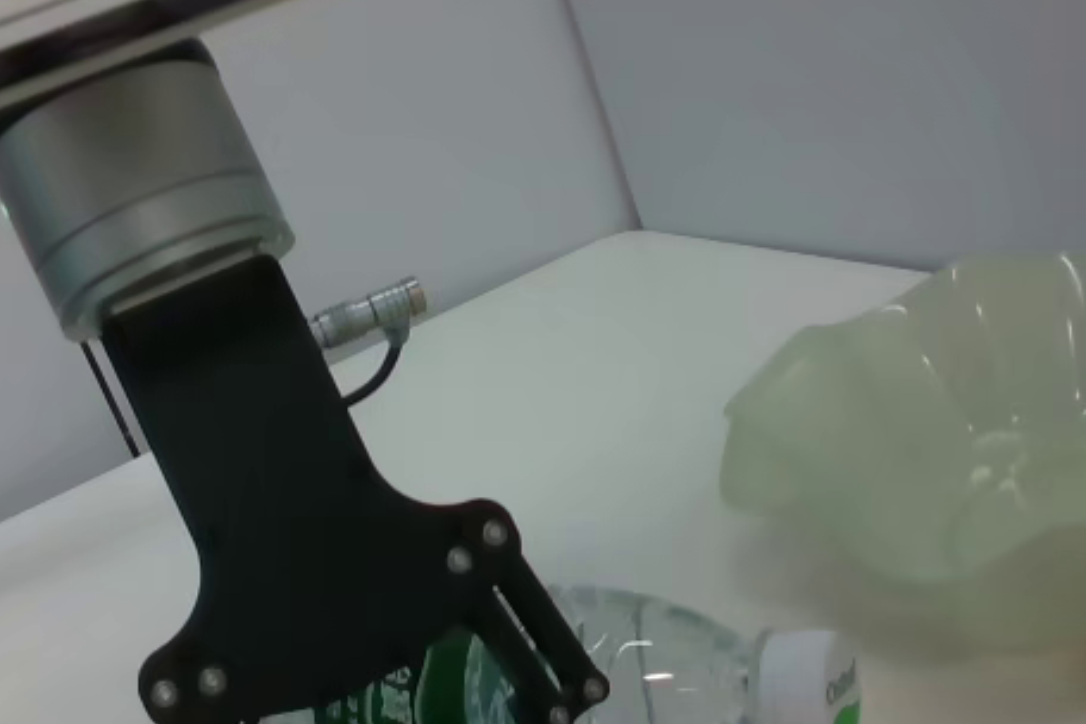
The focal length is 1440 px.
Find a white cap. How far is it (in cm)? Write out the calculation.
Location: (806, 677)
Opposite edges: (756, 696), (860, 696)
Apparent size = 860 - 756 = 104 px
Physical size ≈ 2.7 cm
Distance from the camera = focal length · physical size / apparent size = 1440 · 2.7 / 104 = 37.4 cm
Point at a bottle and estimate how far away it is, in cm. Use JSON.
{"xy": [706, 701], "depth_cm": 37.8}
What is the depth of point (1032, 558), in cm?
35.8
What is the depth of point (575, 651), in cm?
32.2
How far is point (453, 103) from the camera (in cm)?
88.1
